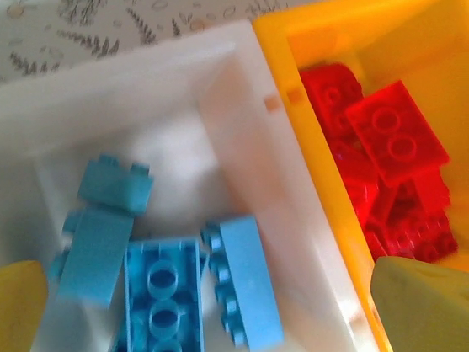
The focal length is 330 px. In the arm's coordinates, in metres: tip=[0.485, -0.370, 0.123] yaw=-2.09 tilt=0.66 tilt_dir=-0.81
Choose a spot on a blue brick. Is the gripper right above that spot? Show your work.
Blue brick: at (162, 298)
Spot straight below the gripper: (182, 253)
Error right in the image ≈ -0.008 m
Error up in the image ≈ -0.017 m
Image right, in the arm's axes = (cos(yaw), sin(yaw)) = (cos(-2.09), sin(-2.09)) = (-0.496, -0.868)
Image up, in the arm's axes = (-sin(yaw), cos(yaw)) = (0.868, -0.496)
Move = error right × image right + error up × image up = -0.008 × (-0.496, -0.868) + (-0.017) × (0.868, -0.496) = (-0.011, 0.015) m
Goal = tip + move = (0.485, -0.370) + (-0.011, 0.015) = (0.474, -0.355) m
Distance to move = √((-0.011)² + 0.015²) = 0.019 m
Lined up (within 0.02 m)? 0.019 < 0.02, so yes
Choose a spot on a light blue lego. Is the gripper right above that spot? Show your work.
Light blue lego: at (243, 290)
Spot straight below the gripper: (182, 253)
Error right in the image ≈ 0.033 m
Error up in the image ≈ -0.019 m
Image right, in the arm's axes = (cos(yaw), sin(yaw)) = (cos(-2.09), sin(-2.09)) = (-0.496, -0.868)
Image up, in the arm's axes = (-sin(yaw), cos(yaw)) = (0.868, -0.496)
Move = error right × image right + error up × image up = 0.033 × (-0.496, -0.868) + (-0.019) × (0.868, -0.496) = (-0.033, -0.019) m
Goal = tip + move = (0.485, -0.370) + (-0.033, -0.019) = (0.452, -0.389) m
Distance to move = √((-0.033)² + (-0.019)²) = 0.038 m
Lined up (within 0.02 m)? 0.038 ≥ 0.02, so no
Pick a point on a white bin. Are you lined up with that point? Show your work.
White bin: at (189, 106)
Spot straight below the gripper: (182, 253)
Error right in the image ≈ 0.010 m
Error up in the image ≈ 0.079 m
Image right, in the arm's axes = (cos(yaw), sin(yaw)) = (cos(-2.09), sin(-2.09)) = (-0.496, -0.868)
Image up, in the arm's axes = (-sin(yaw), cos(yaw)) = (0.868, -0.496)
Move = error right × image right + error up × image up = 0.010 × (-0.496, -0.868) + 0.079 × (0.868, -0.496) = (0.064, -0.048) m
Goal = tip + move = (0.485, -0.370) + (0.064, -0.048) = (0.549, -0.418) m
Distance to move = √(0.064² + (-0.048)²) = 0.080 m
Lined up (within 0.02 m)? 0.080 ≥ 0.02, so no
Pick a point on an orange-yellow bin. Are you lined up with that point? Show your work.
Orange-yellow bin: at (404, 31)
Spot straight below the gripper: (182, 253)
Error right in the image ≈ 0.127 m
Error up in the image ≈ 0.117 m
Image right, in the arm's axes = (cos(yaw), sin(yaw)) = (cos(-2.09), sin(-2.09)) = (-0.496, -0.868)
Image up, in the arm's axes = (-sin(yaw), cos(yaw)) = (0.868, -0.496)
Move = error right × image right + error up × image up = 0.127 × (-0.496, -0.868) + 0.117 × (0.868, -0.496) = (0.039, -0.168) m
Goal = tip + move = (0.485, -0.370) + (0.039, -0.168) = (0.524, -0.538) m
Distance to move = √(0.039² + (-0.168)²) = 0.172 m
Lined up (within 0.02 m)? 0.172 ≥ 0.02, so no
